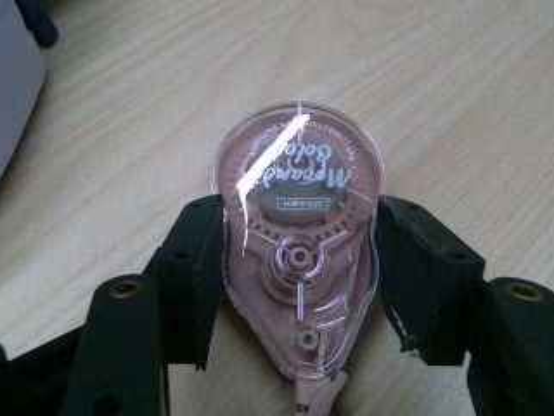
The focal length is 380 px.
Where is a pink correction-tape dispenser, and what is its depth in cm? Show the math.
Position in the image: (296, 175)
Opposite edges: (225, 253), (376, 263)
Span in pixels = √((376 - 225)² + (263 - 253)²) = 151 px
Real span ≈ 3.7 cm
Distance = focal length · real span / span in pixels = 380 · 3.7 / 151 = 9.3 cm
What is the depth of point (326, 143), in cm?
10.3
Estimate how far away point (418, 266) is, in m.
0.08
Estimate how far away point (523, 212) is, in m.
0.12
